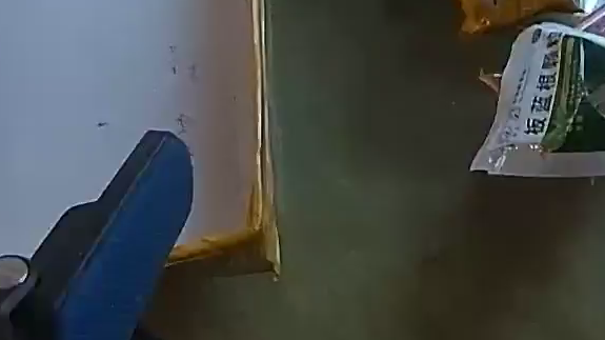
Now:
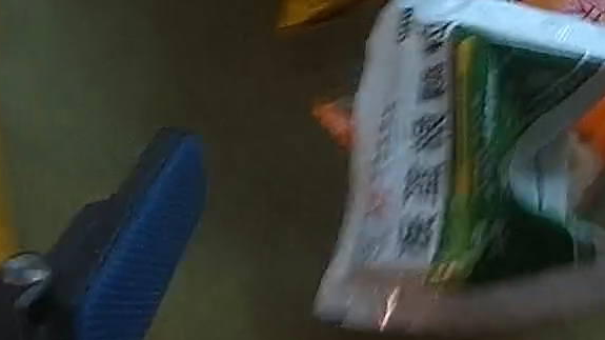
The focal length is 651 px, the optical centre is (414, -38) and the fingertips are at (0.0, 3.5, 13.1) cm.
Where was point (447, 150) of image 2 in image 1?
[556, 89]
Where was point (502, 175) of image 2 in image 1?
[583, 97]
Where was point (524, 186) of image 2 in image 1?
[595, 106]
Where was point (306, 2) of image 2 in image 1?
[478, 21]
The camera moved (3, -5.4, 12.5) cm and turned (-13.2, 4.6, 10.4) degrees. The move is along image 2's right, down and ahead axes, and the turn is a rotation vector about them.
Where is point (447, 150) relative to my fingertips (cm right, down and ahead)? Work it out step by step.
Same point in image 1: (556, 89)
Lens distortion: small
Without the rotation = (556, 89) rotated by (13.2, -4.6, -10.4) degrees = (507, -85)
Parallax in y = -85 − 150 = -235 px
Pixels from centre = -85 − (-38) = -47 px
Depth = (focal length × move down − pixels from centre × move ahead) ÷ parallax = (651 × (-5.4) − (-47) × 12.5) ÷ (-235) = (-3515.4 − (-587.5)) ÷ (-235) = -2927.9 ÷ (-235) = 12.5 cm
Right of the camera = (x − centre x) × depth ÷ focal length = (447 − 414) × 12.5 ÷ 651 = 0.6 cm
Down from the camera = (y − centre y) × depth ÷ focal length = (150 − (-38)) × 12.5 ÷ 651 = 3.6 cm
From the fingertips = (right, down, depth) − fingertips = (0.6, 3.6, 12.5) − (0.0, 3.5, 13.1) = (0.6, 0.1, -0.6) cm
Between the fingers? yes
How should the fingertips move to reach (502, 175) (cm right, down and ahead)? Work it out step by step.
Same point in image 1: (583, 97)
Lens distortion: small
Without the rotation = (583, 97) rotated by (13.2, -4.6, -10.4) degrees = (534, -82)
Parallax in y = -82 − 175 = -257 px
Pixels from centre = -82 − (-38) = -44 px
Depth = (focal length × move down − pixels from centre × move ahead) ÷ parallax = (651 × (-5.4) − (-44) × 12.5) ÷ (-257) = (-3515.4 − (-550)) ÷ (-257) = -2965.4 ÷ (-257) = 11.5 cm
Right of the camera ≈ 1.6 cm
Down from the camera ≈ 4.0 cm
From the fingertips = (right, down, depth) − fingertips = (1.6, 4.0, 11.5) − (0.0, 3.5, 13.1) = (1.6, 0.5, -1.6) cm
Between the fingers? yes
